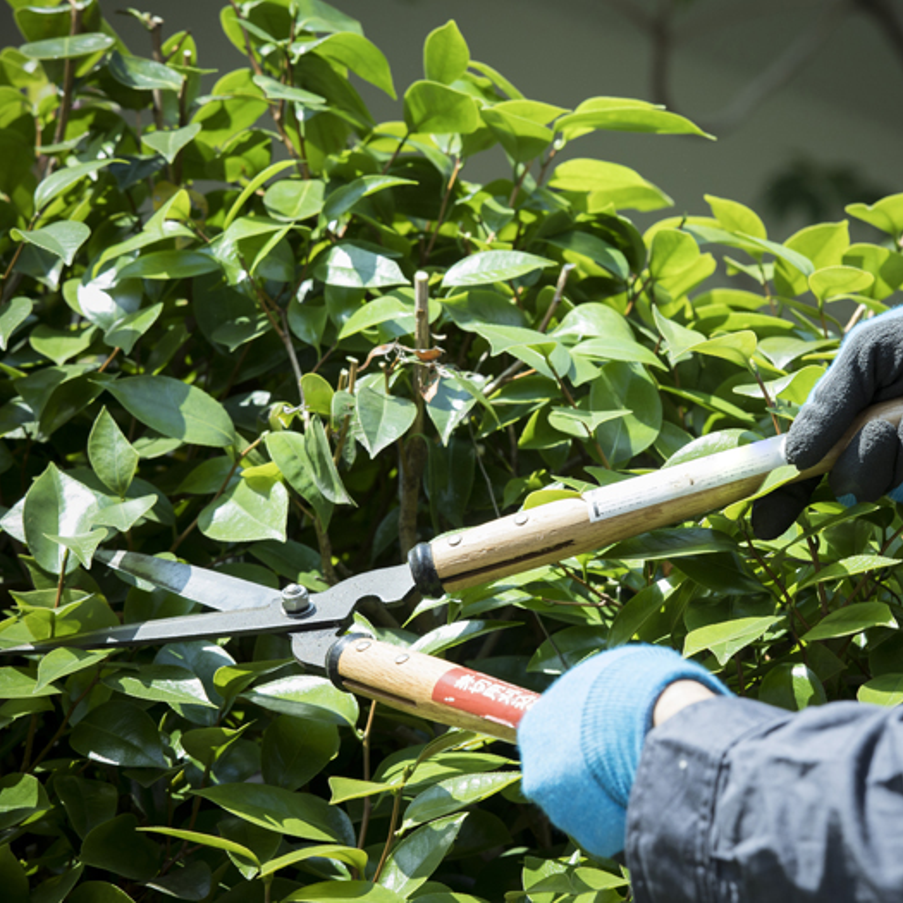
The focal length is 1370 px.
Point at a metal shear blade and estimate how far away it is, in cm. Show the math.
Location: (227, 620)
Opposite edges: (0, 651), (413, 585)
Span in the image = √((413 - 0)² + (651 - 585)²) = 418 px
True span ≈ 22.4 cm
Depth = focal length · true span / span in the image = 1370 · 22.4 / 418 = 73.4 cm
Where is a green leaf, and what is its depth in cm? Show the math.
Location: (282, 812)
Opposite edges: (196, 790), (353, 831)
Span in the image = √((353 - 196)² + (831 - 790)²) = 162 px
True span ≈ 8.2 cm
Depth = focal length · true span / span in the image = 1370 · 8.2 / 162 = 69.3 cm
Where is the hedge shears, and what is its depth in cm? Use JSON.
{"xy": [456, 570], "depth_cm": 71.0}
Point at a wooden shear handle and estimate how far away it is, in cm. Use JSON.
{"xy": [637, 506], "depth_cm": 70.5}
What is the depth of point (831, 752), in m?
0.530
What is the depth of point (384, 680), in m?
0.676
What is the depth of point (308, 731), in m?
0.740
